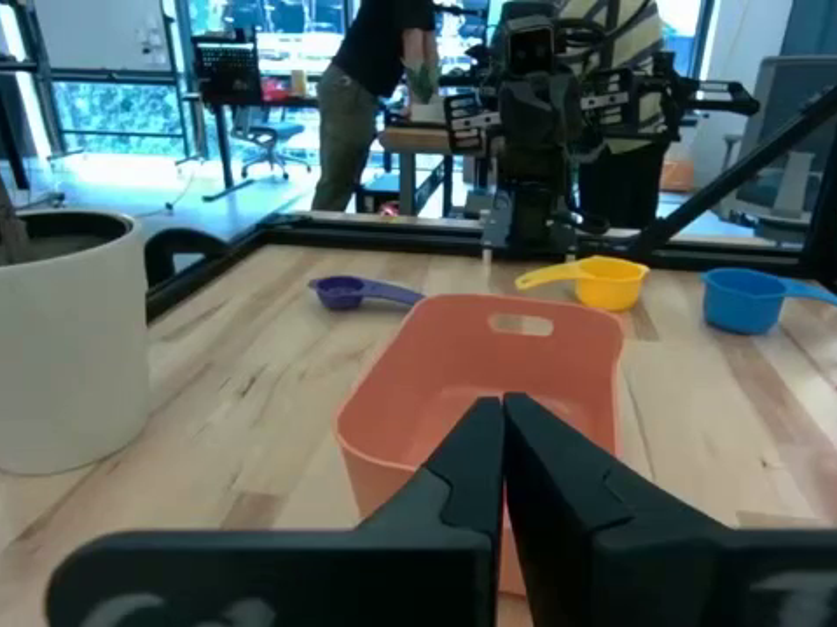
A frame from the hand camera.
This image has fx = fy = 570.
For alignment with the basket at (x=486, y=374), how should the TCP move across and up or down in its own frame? right: 20 mm, down: 135 mm
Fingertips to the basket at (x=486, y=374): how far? roughly 336 mm
